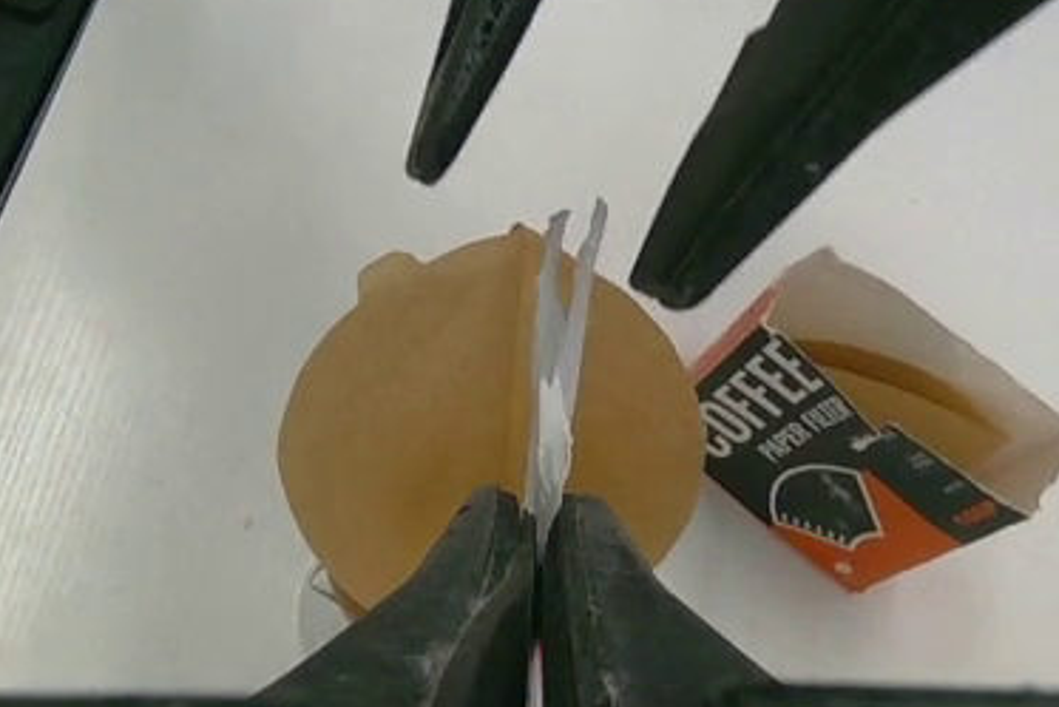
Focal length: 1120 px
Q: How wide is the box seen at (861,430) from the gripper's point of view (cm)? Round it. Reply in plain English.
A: To fit around the box seen at (861,430), the fingers should spread 13 cm.
